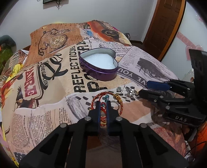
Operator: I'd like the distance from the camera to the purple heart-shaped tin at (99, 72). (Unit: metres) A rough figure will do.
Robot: 0.17 m
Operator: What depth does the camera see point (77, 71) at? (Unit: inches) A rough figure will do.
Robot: 7 in
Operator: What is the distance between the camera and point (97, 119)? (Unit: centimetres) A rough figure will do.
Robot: 8 cm
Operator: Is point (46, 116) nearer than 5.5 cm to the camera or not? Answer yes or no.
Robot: No
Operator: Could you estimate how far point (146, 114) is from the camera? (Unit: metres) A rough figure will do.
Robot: 0.12 m
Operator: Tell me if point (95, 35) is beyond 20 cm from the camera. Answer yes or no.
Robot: Yes
